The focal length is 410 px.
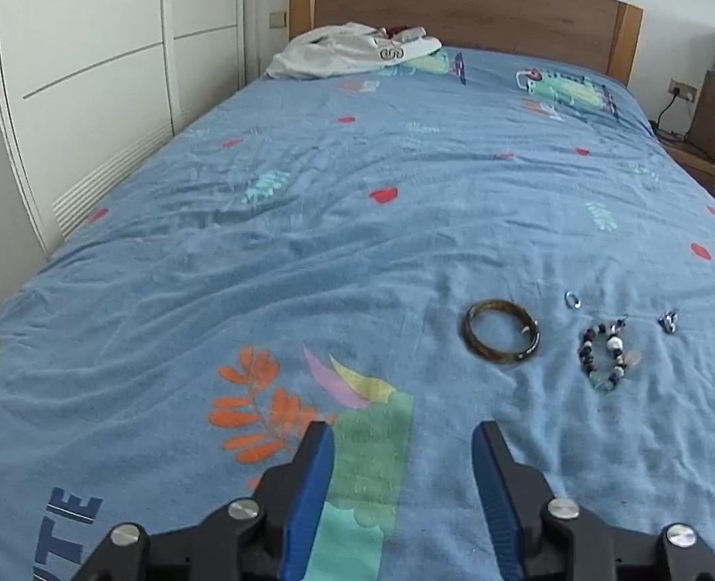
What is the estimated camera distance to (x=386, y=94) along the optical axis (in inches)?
41.57

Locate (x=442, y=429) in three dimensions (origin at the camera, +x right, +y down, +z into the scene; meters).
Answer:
(0.066, 0.109, 0.304)

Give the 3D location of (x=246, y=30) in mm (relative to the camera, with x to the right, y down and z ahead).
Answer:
(-578, -1286, 1684)

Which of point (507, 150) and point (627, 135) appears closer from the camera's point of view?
point (507, 150)

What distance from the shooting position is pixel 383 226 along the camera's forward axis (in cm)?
49.7

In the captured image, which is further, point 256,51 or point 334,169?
point 256,51

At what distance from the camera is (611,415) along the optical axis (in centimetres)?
29.9

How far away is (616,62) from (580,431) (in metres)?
1.838

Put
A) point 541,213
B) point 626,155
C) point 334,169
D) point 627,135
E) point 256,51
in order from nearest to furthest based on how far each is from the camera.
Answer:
1. point 541,213
2. point 334,169
3. point 626,155
4. point 627,135
5. point 256,51

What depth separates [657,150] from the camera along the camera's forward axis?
3.171 feet

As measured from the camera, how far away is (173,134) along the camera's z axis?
1346mm

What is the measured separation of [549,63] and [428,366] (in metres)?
1.494

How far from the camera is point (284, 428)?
1.014ft

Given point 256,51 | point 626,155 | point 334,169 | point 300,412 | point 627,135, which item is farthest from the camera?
point 256,51

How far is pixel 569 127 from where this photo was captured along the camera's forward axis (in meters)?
0.965

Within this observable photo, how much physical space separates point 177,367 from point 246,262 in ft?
0.491

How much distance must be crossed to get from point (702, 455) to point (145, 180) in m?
0.925

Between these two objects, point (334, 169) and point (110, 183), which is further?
point (110, 183)

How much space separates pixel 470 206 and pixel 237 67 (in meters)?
1.719

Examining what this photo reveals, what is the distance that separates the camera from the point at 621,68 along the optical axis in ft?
4.484

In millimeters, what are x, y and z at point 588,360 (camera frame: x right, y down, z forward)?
(219, 65, 343)

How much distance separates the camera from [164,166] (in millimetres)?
731

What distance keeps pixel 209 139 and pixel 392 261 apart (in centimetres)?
59.3
